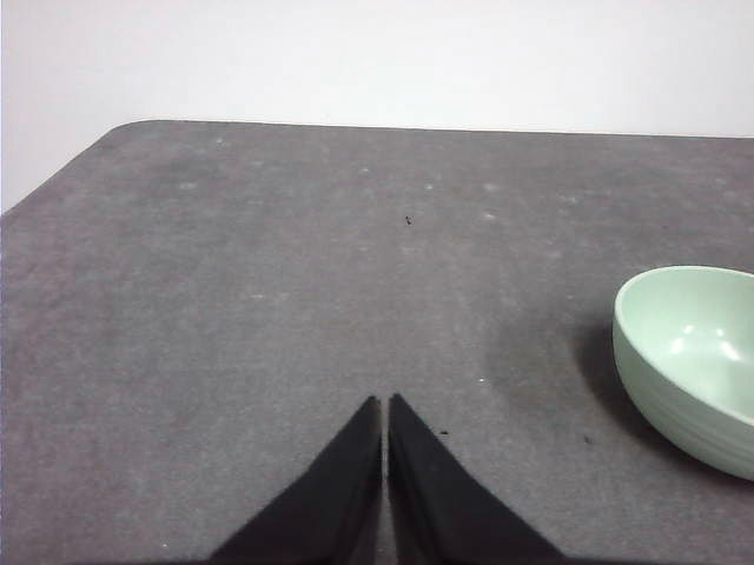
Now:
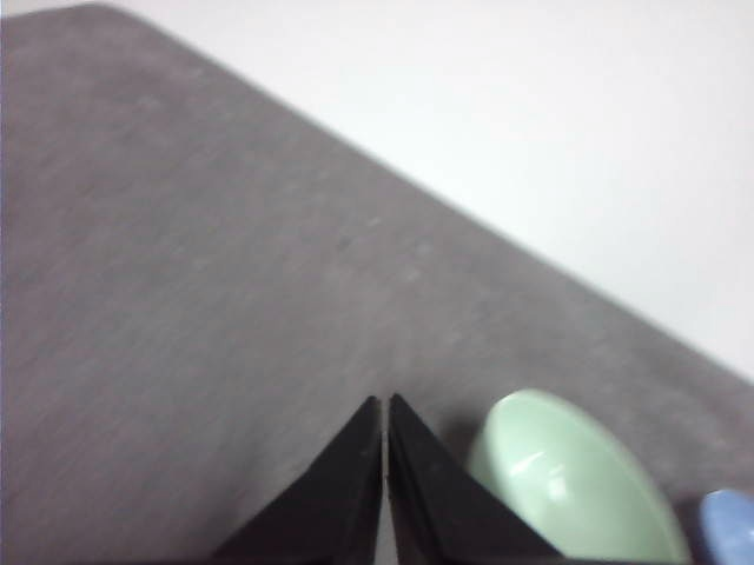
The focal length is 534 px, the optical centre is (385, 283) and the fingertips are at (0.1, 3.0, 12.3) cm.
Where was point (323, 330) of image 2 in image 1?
[418, 303]
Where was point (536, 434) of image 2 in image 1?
[680, 307]
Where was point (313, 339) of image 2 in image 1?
[412, 316]
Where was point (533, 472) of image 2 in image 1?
[694, 345]
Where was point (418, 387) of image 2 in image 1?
[537, 315]
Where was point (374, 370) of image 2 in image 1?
[484, 318]
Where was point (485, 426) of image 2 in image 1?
[613, 321]
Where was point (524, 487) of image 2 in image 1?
[692, 364]
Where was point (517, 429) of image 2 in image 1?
[655, 310]
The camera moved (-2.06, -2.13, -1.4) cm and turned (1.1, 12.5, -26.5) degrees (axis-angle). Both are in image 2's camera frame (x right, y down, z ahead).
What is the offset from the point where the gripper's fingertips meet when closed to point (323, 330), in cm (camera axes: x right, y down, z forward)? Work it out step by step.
In image 1: (418, 303)
Lens distortion: small
Without the rotation = (418, 303) rotated by (-1.1, -12.5, 26.5) degrees = (290, 299)
Parallax in x = 290 - 323 = -33 px
Pixels from centre = 290 - 385 = -95 px
Depth = (focal length * move right - pixels from centre * move ahead) / parallax = (534 * (-2.06) - (-95) * (-1.4)) / (-33) = (-1100.04 - 133) / (-33) = -1233.04 / (-33) = 37.4 cm
Right of the camera = (x - centre x) * depth / focal length = (323 - 385) * 37.4 / 534 = -4.3 cm
Down from the camera = (y - centre y) * depth / focal length = (330 - 283) * 37.4 / 534 = 3.3 cm
From the fingertips = (right, down, depth) - fingertips = (-4.3, 3.3, 37.4) - (0.1, 3.0, 12.3) = (-4.4, 0.3, 25.1) cm
Between the fingers? no
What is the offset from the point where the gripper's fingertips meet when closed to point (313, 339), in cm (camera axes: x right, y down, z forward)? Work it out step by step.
In image 1: (412, 316)
Lens distortion: small
Without the rotation = (412, 316) rotated by (-1.1, -12.5, 26.5) degrees = (278, 308)
Parallax in x = 278 - 313 = -35 px
Pixels from centre = 278 - 385 = -107 px
Depth = (focal length * move right - pixels from centre * move ahead) / parallax = (534 * (-2.06) - (-107) * (-1.4)) / (-35) = (-1100.04 - 149.8) / (-35) = -1249.84 / (-35) = 35.7 cm
Right of the camera = (x - centre x) * depth / focal length = (313 - 385) * 35.7 / 534 = -4.8 cm
Down from the camera = (y - centre y) * depth / focal length = (339 - 283) * 35.7 / 534 = 3.7 cm
From the fingertips = (right, down, depth) - fingertips = (-4.8, 3.7, 35.7) - (0.1, 3.0, 12.3) = (-4.9, 0.7, 23.4) cm
Between the fingers? no
